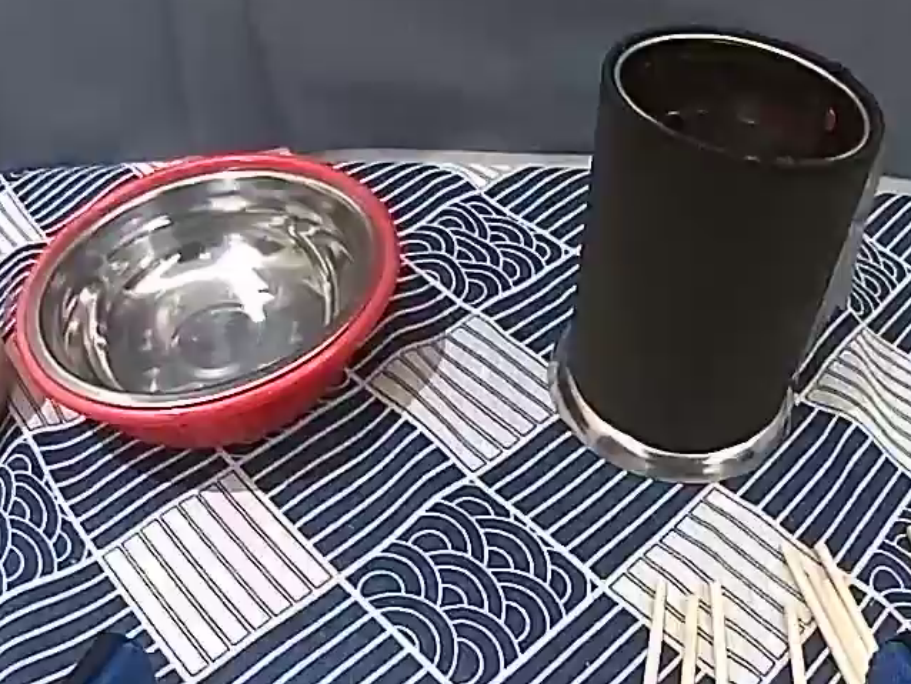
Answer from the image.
> Is the tall black cylindrical holder located at [687, 350] narrower than a width of 40 mm? (Y/N)
N
> Which way sideways should the tall black cylindrical holder located at [687, 350] move so that it sits halfway across the photo horizontally?
left
